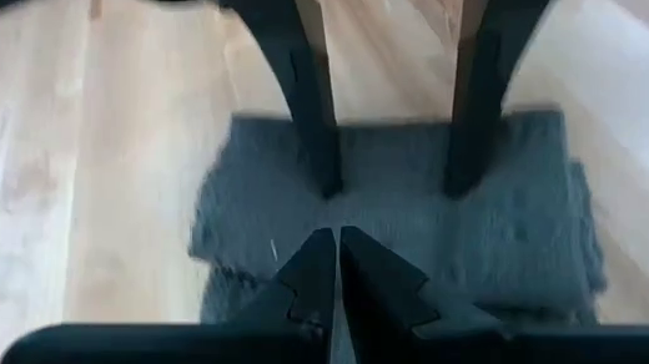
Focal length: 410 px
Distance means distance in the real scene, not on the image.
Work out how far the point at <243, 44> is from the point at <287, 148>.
0.101 m
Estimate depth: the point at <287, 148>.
0.163 m
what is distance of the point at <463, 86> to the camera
0.132 m
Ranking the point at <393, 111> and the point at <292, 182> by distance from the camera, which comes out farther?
the point at <393, 111>
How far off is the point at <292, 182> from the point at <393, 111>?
0.063 m
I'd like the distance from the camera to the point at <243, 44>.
0.232 m
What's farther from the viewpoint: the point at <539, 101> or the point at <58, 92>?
the point at <58, 92>
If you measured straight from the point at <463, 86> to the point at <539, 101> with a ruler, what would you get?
0.065 m
